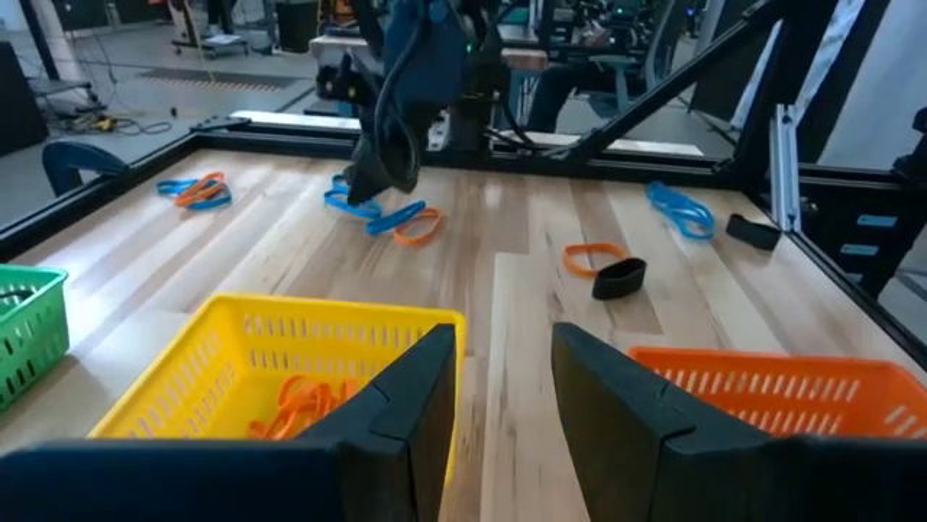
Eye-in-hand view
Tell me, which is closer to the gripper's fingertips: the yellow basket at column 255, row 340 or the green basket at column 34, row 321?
the yellow basket
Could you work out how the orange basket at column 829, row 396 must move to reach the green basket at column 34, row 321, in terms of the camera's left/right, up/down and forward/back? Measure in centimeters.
45.9 centimeters left; 4.2 centimeters up; 0.8 centimeters forward
